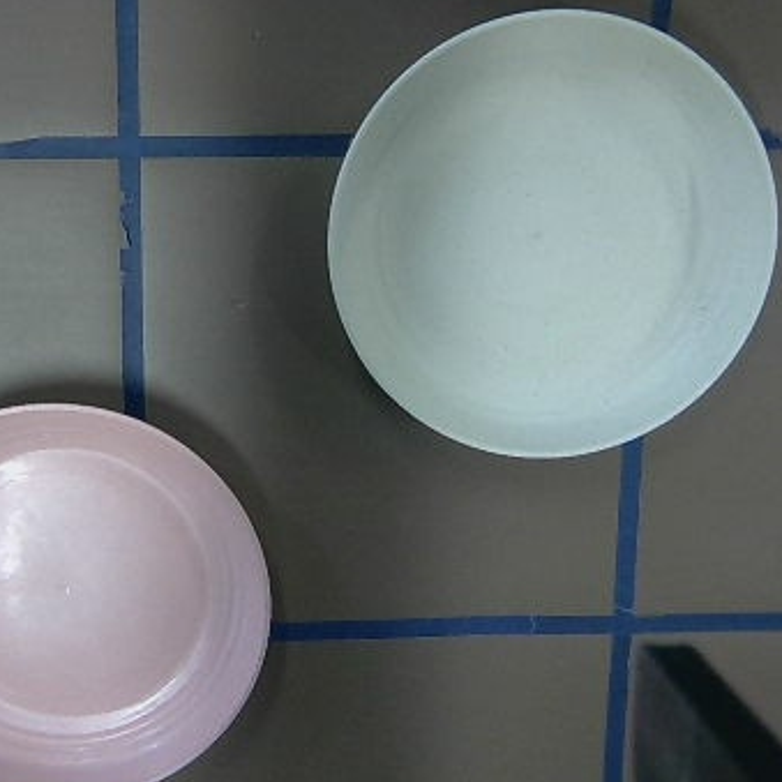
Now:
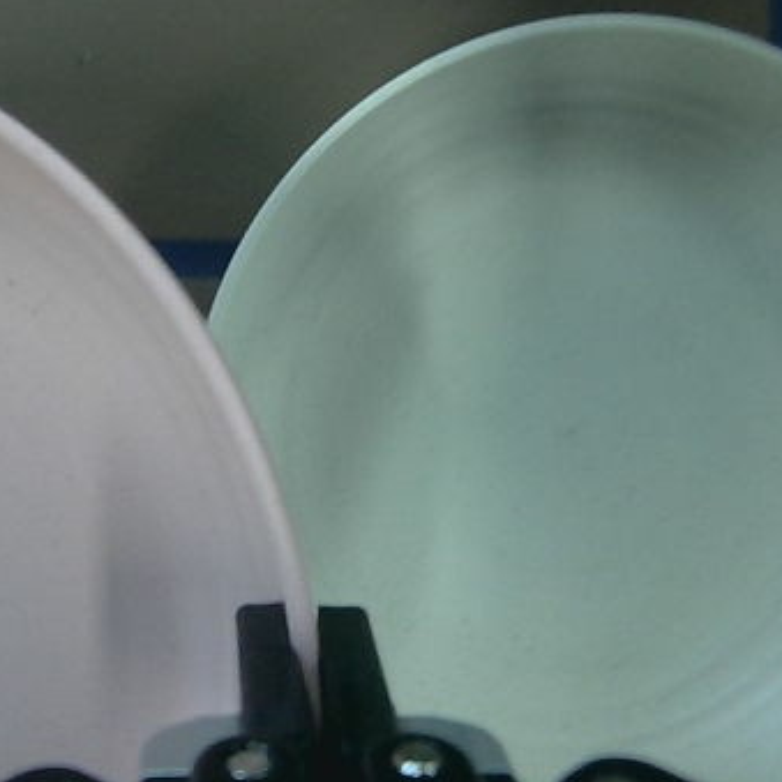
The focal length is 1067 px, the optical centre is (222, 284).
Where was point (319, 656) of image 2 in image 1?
on the gripper
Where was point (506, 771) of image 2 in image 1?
on the gripper
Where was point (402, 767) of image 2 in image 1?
on the gripper
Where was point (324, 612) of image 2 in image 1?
on the gripper
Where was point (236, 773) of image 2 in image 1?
on the gripper
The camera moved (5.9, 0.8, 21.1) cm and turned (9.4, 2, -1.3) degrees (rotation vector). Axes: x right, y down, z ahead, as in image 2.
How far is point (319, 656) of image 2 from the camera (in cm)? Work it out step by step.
Match in image 1: it moves with the camera, so can't triangulate
Estimated depth: about 14.4 cm
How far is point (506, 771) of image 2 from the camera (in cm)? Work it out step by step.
Match in image 1: it moves with the camera, so can't triangulate
Estimated depth: about 12.0 cm
